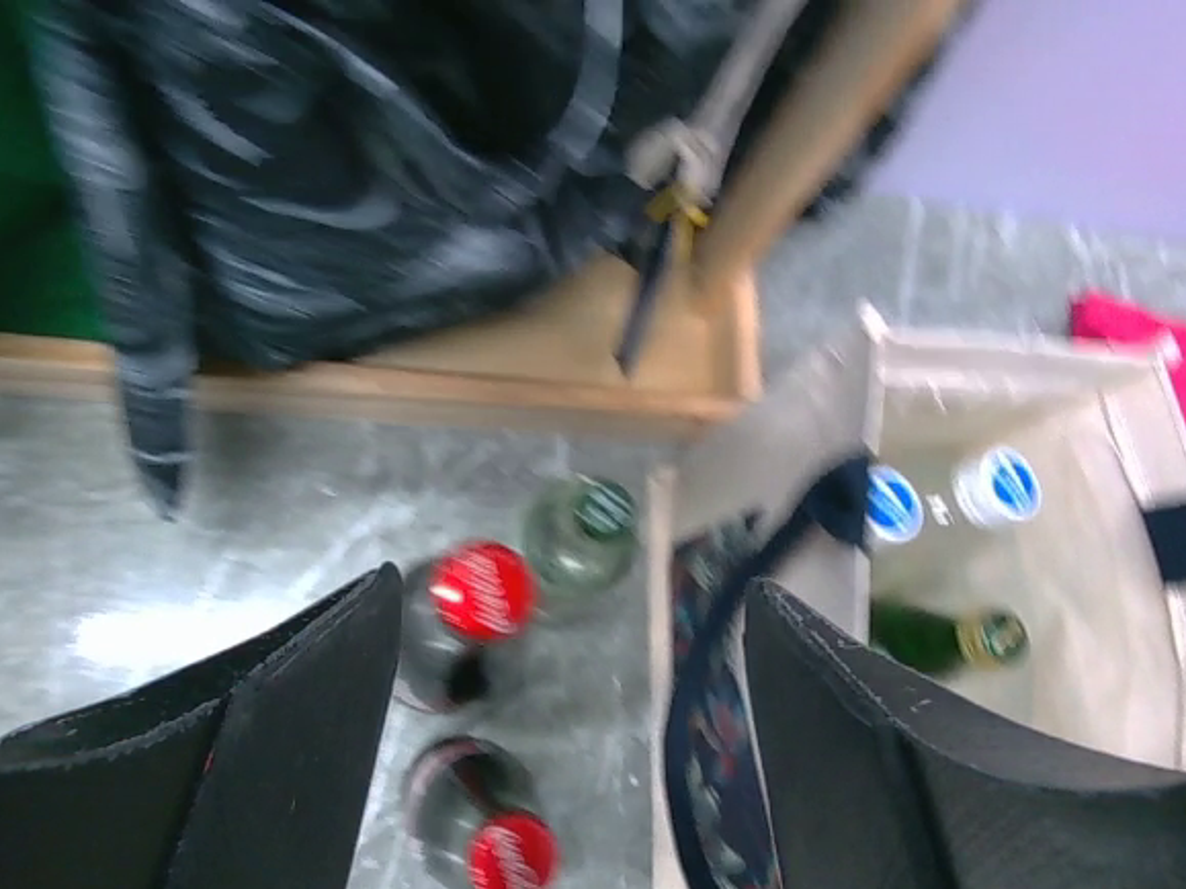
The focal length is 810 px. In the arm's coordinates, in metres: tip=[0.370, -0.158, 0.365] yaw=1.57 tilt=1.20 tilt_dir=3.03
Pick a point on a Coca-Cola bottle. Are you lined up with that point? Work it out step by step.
Coca-Cola bottle: pixel (476, 828)
Spot straight below the gripper: (508, 636)
Error right in the picture ≈ 0.002 m
Error up in the picture ≈ -0.052 m
Picture right, in the arm's axes = (cos(yaw), sin(yaw)) = (cos(1.57), sin(1.57)) = (0.001, 1.000)
Picture up, in the arm's axes = (-sin(yaw), cos(yaw)) = (-1.000, 0.001)
Move = error right × picture right + error up × picture up = 0.002 × (0.001, 1.000) + (-0.052) × (-1.000, 0.001) = (0.052, 0.002) m
Goal = tip + move = (0.370, -0.158) + (0.052, 0.002) = (0.422, -0.156) m
Distance to move = √(0.052² + 0.002²) = 0.052 m
Lined up (within 0.02 m)? 0.052 ≥ 0.02, so no
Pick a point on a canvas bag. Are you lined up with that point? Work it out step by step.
Canvas bag: pixel (1105, 574)
Spot straight below the gripper: (508, 636)
Error right in the picture ≈ 0.289 m
Error up in the picture ≈ 0.052 m
Picture right, in the arm's axes = (cos(yaw), sin(yaw)) = (cos(1.57), sin(1.57)) = (0.001, 1.000)
Picture up, in the arm's axes = (-sin(yaw), cos(yaw)) = (-1.000, 0.001)
Move = error right × picture right + error up × picture up = 0.289 × (0.001, 1.000) + 0.052 × (-1.000, 0.001) = (-0.052, 0.289) m
Goal = tip + move = (0.370, -0.158) + (-0.052, 0.289) = (0.318, 0.131) m
Distance to move = √((-0.052)² + 0.289²) = 0.294 m
Lined up (within 0.02 m)? 0.294 ≥ 0.02, so no
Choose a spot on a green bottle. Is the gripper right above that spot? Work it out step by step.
Green bottle: pixel (937, 644)
Spot straight below the gripper: (508, 636)
Error right in the picture ≈ 0.231 m
Error up in the picture ≈ 0.023 m
Picture right, in the arm's axes = (cos(yaw), sin(yaw)) = (cos(1.57), sin(1.57)) = (0.001, 1.000)
Picture up, in the arm's axes = (-sin(yaw), cos(yaw)) = (-1.000, 0.001)
Move = error right × picture right + error up × picture up = 0.231 × (0.001, 1.000) + 0.023 × (-1.000, 0.001) = (-0.023, 0.231) m
Goal = tip + move = (0.370, -0.158) + (-0.023, 0.231) = (0.347, 0.073) m
Distance to move = √((-0.023)² + 0.231²) = 0.232 m
Lined up (within 0.02 m)? 0.232 ≥ 0.02, so no
